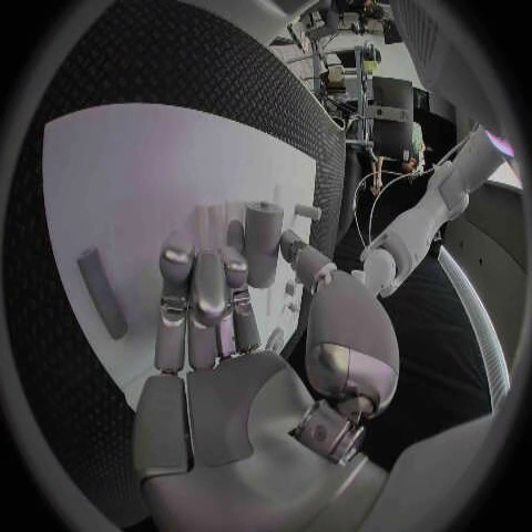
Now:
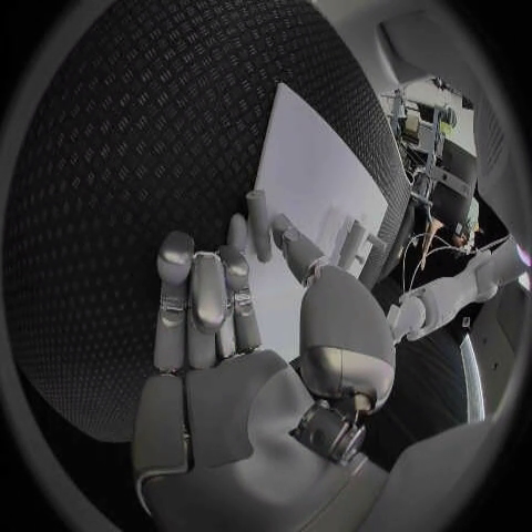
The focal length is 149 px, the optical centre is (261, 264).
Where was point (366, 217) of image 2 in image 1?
[284, 189]
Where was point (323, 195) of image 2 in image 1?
[170, 203]
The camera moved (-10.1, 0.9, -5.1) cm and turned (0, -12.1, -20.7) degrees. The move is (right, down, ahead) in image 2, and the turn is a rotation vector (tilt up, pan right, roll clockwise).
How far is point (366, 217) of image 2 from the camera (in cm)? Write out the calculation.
In image 1: (284, 189)
Lens distortion: too large to triangulate
Depth by eye ≈ 24.9 cm
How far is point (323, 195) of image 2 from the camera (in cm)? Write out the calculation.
In image 1: (170, 203)
Lens distortion: too large to triangulate
Depth by eye ≈ 15.9 cm
